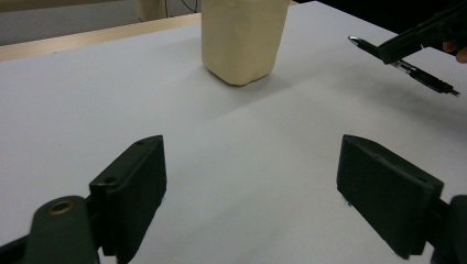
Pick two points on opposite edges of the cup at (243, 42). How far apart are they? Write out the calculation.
True span: about 9.9 cm
Opposite edges: (202, 42), (280, 42)
Span in pixels = 280 - 202 = 78 px
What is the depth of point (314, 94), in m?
0.33
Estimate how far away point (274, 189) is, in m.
0.22
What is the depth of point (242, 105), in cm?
29.8
